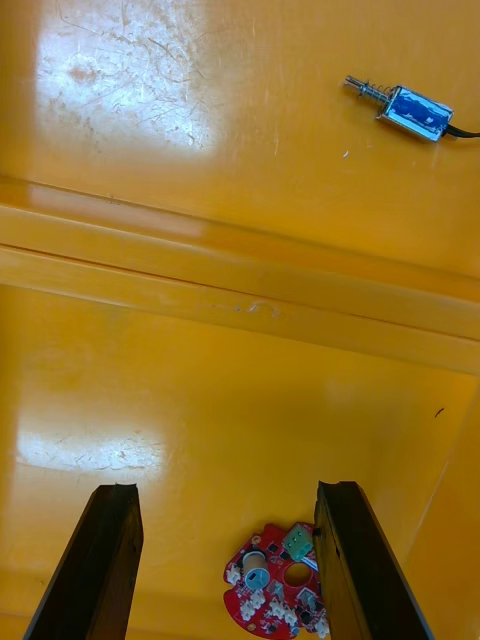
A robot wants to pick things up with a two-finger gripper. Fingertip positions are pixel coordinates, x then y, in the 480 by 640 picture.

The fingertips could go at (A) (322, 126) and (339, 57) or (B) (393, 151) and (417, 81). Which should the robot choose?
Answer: B

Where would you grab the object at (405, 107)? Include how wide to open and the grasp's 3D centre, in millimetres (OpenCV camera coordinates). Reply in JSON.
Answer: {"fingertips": [[371, 144], [410, 68]], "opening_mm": 38, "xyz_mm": [78, -99, 190]}

